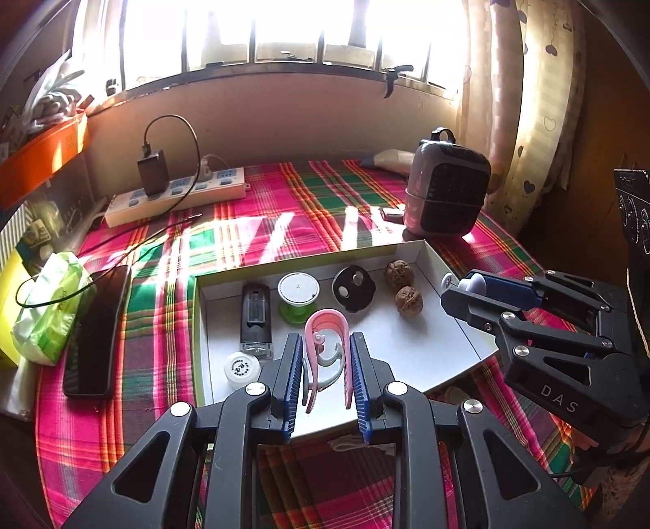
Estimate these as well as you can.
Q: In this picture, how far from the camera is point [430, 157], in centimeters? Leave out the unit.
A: 24.9
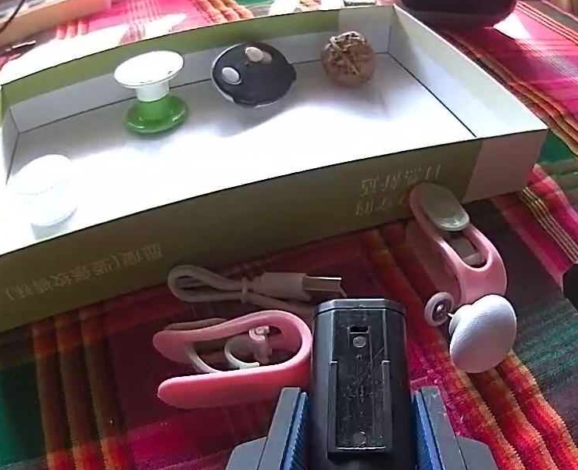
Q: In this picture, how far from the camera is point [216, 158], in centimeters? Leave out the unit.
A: 22.0
